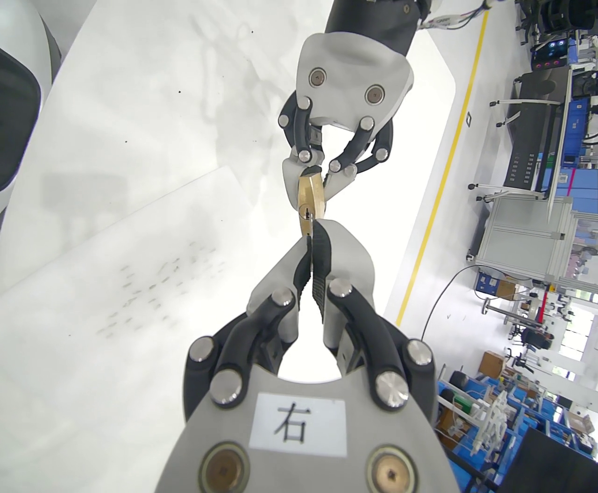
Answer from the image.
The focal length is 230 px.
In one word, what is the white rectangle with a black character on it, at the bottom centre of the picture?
Label
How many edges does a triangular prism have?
A triangular prism has nine edges.
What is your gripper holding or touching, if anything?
Your gripper is touching a small brass-coloured object that the other gripper is also holding.
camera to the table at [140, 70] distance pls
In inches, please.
8.0
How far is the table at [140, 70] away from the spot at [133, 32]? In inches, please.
1.4
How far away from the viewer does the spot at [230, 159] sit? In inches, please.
10.5
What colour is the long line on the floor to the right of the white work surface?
Yellow
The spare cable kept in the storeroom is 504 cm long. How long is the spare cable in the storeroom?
The spare cable is 504 cm long.
